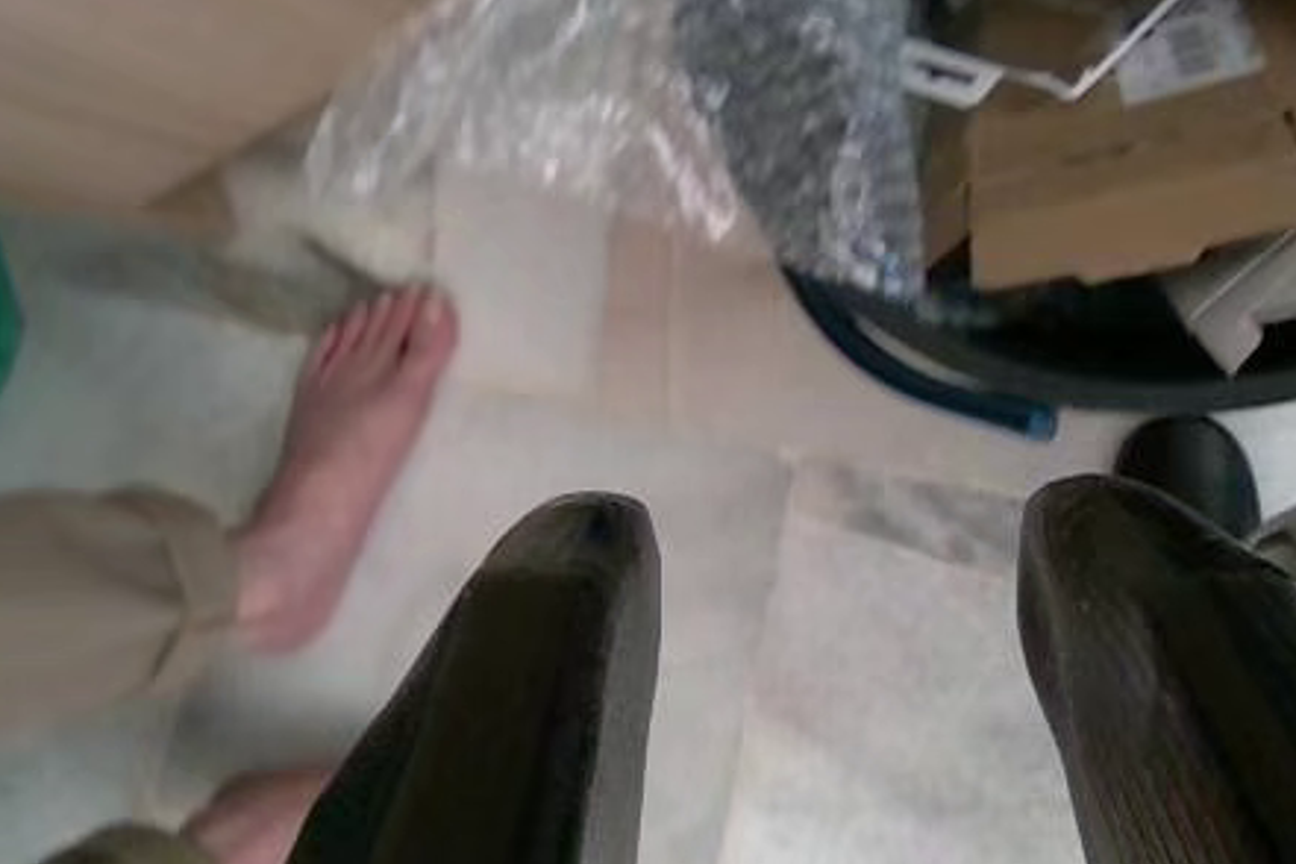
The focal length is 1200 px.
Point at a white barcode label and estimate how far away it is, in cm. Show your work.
Position in the image: (1203, 45)
Edge pixels: (1119, 73), (1247, 21)
Size in pixels = √((1247 − 1119)² + (73 − 21)²) = 138 px
Physical size ≈ 5.1 cm
Distance = focal length × physical size / size in pixels = 1200 × 5.1 / 138 = 44.3 cm
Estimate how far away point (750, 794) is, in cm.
66.4
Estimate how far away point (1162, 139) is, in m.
0.413
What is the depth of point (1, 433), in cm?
86.6
